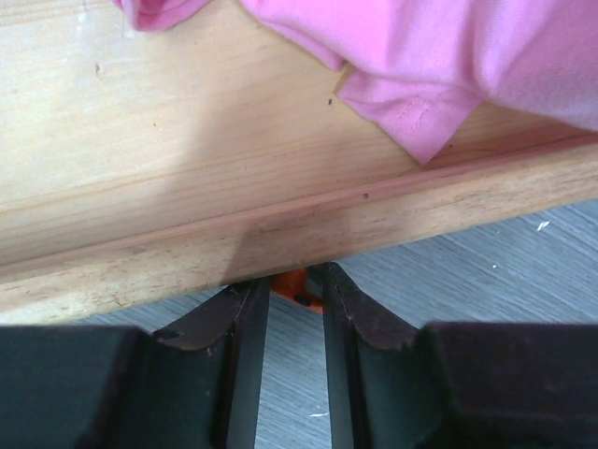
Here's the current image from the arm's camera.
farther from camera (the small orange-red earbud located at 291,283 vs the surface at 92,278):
the small orange-red earbud located at 291,283
